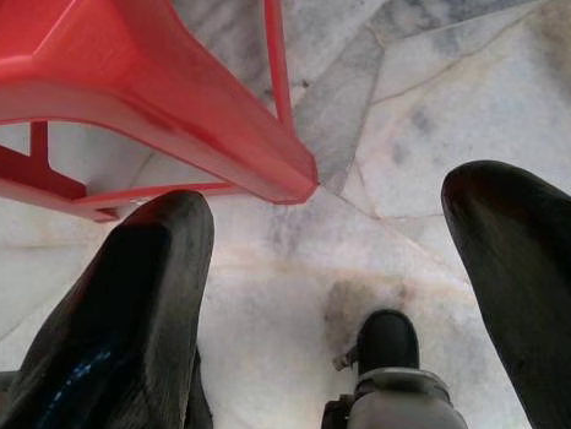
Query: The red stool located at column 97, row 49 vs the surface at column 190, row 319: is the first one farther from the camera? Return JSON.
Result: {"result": true}
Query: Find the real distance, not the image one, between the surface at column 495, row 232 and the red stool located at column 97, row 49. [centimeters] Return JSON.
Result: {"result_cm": 21.3}
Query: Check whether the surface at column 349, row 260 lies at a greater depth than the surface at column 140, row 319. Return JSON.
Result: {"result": true}
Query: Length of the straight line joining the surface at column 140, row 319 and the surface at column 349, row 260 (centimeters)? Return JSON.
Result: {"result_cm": 58.6}
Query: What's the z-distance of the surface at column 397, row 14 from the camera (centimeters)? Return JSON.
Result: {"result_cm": 63.5}
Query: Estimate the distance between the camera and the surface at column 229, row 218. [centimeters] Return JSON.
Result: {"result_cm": 66.8}
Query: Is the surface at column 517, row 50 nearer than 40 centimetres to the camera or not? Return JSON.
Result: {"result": false}
